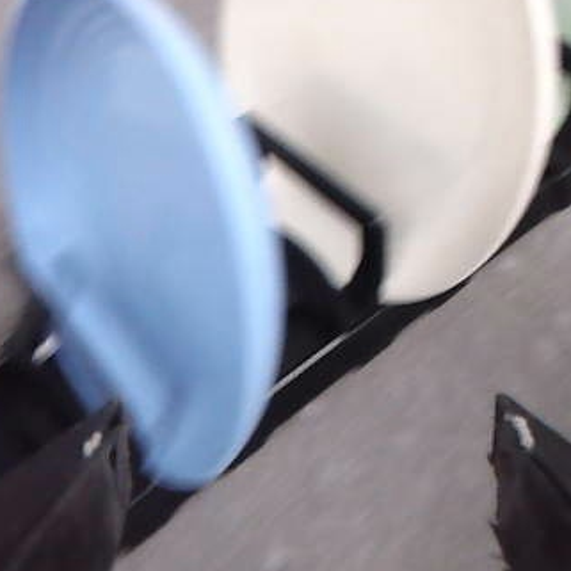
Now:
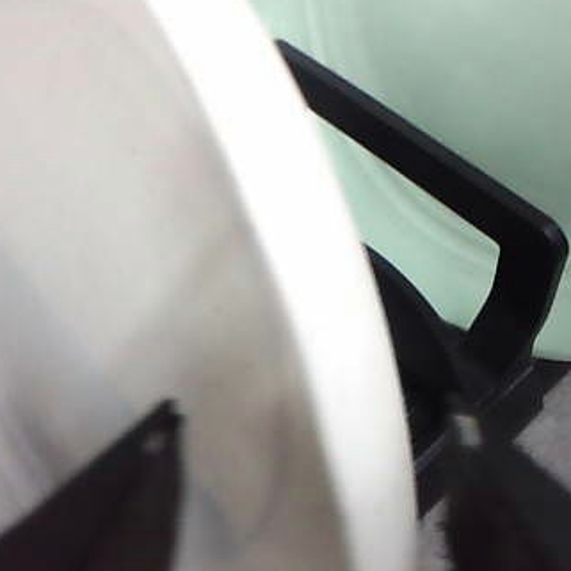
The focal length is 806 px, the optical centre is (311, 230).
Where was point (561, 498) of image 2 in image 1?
on the gripper
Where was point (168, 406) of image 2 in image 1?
on the gripper
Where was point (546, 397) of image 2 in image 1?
out of view
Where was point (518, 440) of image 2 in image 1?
out of view
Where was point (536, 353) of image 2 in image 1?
out of view
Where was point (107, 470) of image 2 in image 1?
on the gripper
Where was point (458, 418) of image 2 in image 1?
on the gripper
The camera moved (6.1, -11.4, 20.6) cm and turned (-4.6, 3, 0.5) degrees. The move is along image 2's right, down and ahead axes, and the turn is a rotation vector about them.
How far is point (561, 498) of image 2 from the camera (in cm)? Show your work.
In image 1: it moves with the camera, so can't triangulate
Depth by eye ≈ 9.5 cm
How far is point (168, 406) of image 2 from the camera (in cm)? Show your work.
In image 1: it moves with the camera, so can't triangulate
Depth by eye ≈ 12.5 cm
